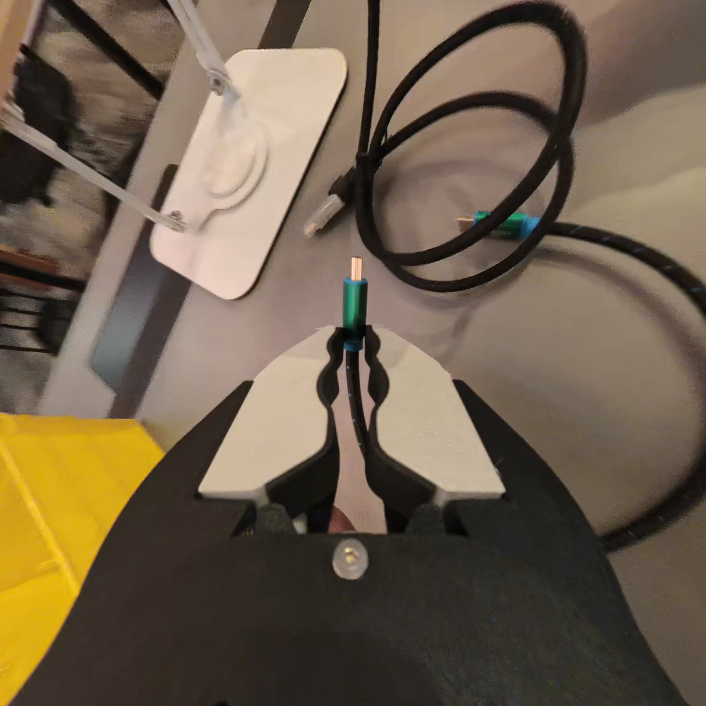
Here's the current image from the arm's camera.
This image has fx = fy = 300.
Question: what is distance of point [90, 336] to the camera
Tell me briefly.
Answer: Its depth is about 35.9 cm.

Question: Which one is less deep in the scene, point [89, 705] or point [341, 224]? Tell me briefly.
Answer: Point [89, 705].

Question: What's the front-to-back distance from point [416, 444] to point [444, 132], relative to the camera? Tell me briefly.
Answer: Point [444, 132] sits 13.0 cm further back.

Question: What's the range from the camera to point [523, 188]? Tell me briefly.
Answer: 12.1 cm or so.

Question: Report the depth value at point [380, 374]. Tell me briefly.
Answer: The depth is 9.7 cm.

